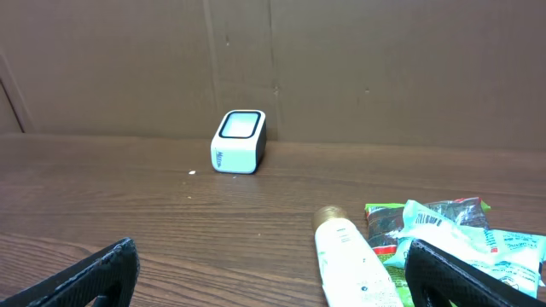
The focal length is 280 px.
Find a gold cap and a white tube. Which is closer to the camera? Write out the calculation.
Gold cap: pixel (328, 212), depth ≈ 33.6 cm
White tube: pixel (357, 282), depth ≈ 25.4 cm
Compare the depths: 25.4 < 33.6
Answer: white tube
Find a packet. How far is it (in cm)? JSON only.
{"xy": [503, 252], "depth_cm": 22.9}
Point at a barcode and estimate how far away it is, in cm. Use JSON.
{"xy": [425, 218], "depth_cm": 27.9}
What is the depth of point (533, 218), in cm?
36.3
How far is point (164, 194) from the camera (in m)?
0.49
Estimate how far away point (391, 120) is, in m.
0.58
